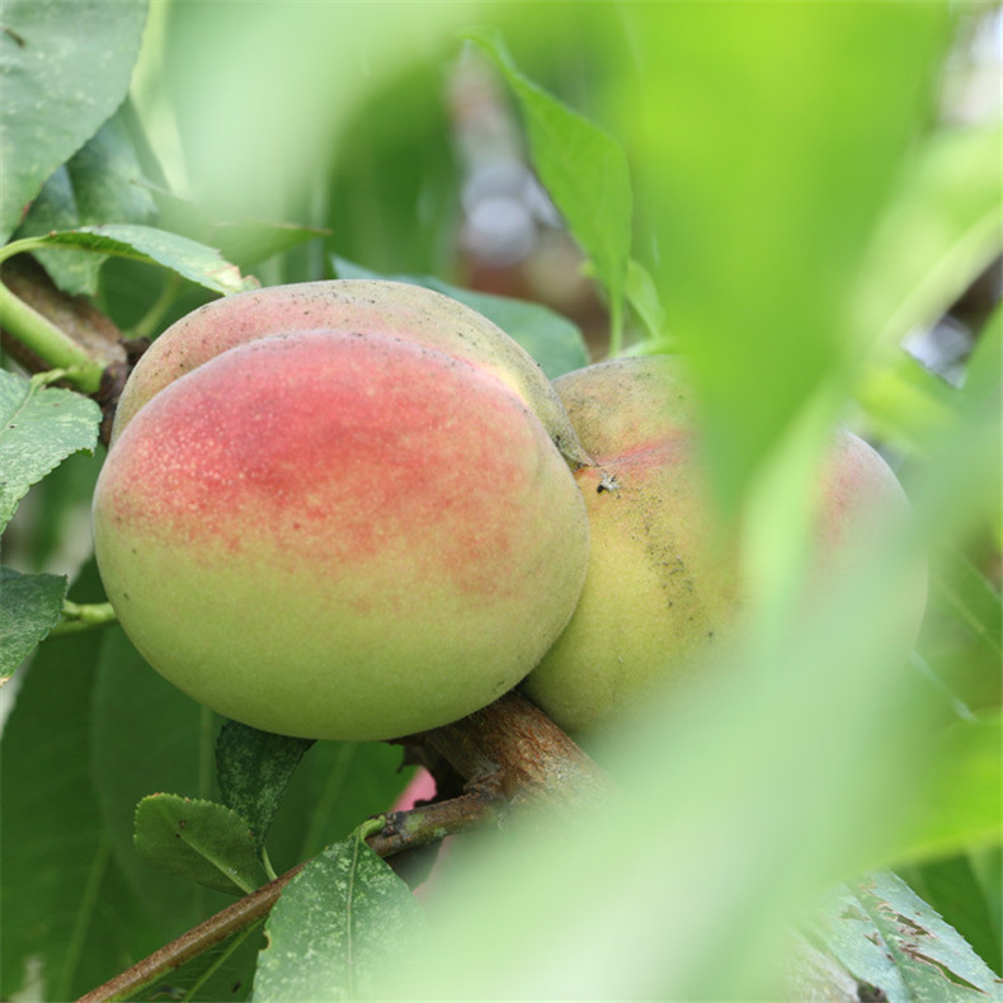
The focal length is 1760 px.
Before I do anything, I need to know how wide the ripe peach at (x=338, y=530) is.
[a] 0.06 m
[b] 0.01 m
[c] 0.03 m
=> [a] 0.06 m
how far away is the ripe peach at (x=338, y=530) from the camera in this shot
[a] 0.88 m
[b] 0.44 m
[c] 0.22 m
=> [c] 0.22 m
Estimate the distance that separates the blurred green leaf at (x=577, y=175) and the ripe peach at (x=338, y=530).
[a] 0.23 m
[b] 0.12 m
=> [b] 0.12 m
